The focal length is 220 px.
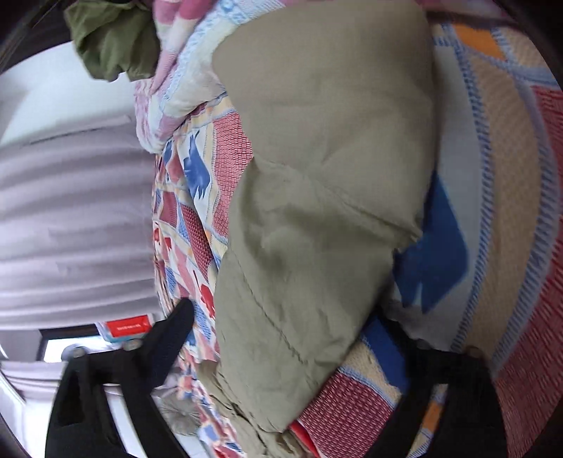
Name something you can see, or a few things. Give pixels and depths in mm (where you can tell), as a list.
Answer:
- grey curtain (70, 211)
- olive green garment (113, 39)
- red box (127, 328): 1159 mm

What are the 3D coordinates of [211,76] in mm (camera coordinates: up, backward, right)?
(153, -153, -60)

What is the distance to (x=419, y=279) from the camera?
0.249 feet

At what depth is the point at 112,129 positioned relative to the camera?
0.667 metres

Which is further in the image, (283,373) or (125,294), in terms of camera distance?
(125,294)

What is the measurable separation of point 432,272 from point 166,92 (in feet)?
1.104

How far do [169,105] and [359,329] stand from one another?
0.350 metres

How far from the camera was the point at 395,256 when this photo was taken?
0.287 feet

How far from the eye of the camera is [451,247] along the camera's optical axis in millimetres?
61

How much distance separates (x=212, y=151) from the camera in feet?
0.831

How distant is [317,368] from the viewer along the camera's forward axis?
108mm

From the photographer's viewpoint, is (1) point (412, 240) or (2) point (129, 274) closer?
(1) point (412, 240)

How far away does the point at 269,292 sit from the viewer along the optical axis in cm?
13.0

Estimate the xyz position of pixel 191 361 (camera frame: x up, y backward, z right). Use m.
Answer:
(-0.553, -0.837, -0.384)

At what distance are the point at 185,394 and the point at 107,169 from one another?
1.281 m

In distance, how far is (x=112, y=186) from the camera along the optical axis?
0.758 metres

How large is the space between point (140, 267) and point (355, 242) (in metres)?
1.074
